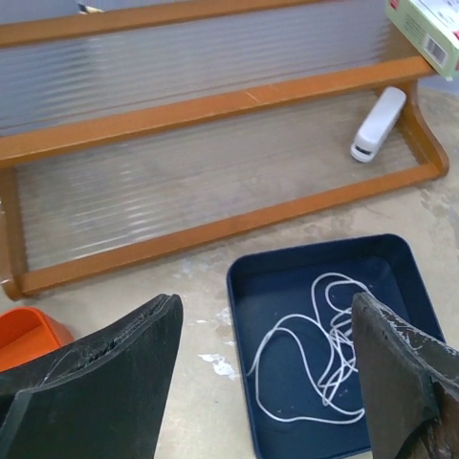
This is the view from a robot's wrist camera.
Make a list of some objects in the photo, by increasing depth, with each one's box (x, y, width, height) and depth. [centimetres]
- white cable: [247, 273, 125, 152]; 40.0 cm
- dark blue bin: [228, 234, 216, 225]; 43.0 cm
- white plastic device: [350, 87, 56, 76]; 49.1 cm

